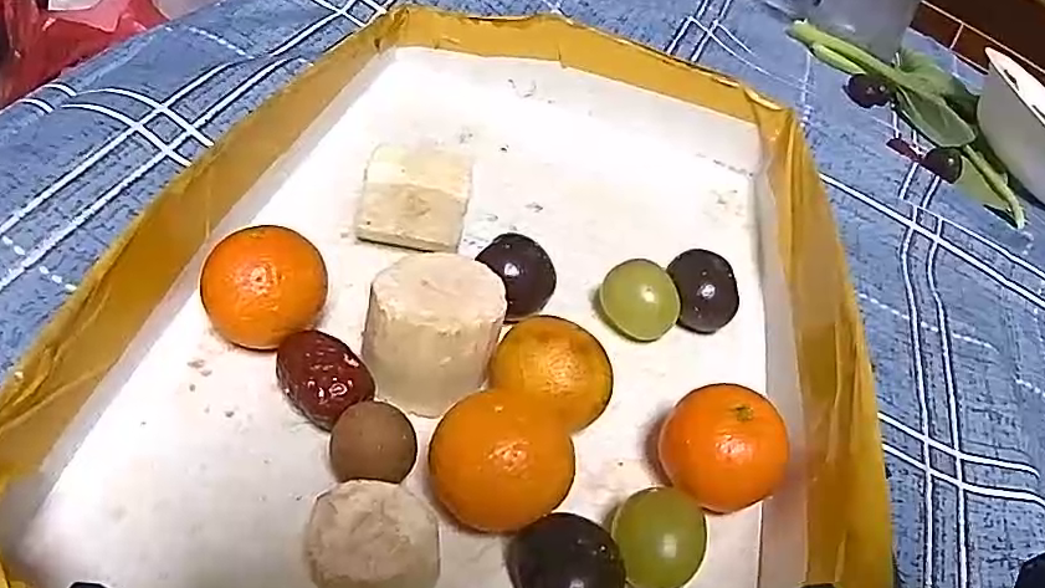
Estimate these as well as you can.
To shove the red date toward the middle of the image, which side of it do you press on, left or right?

left

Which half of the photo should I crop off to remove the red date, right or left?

left

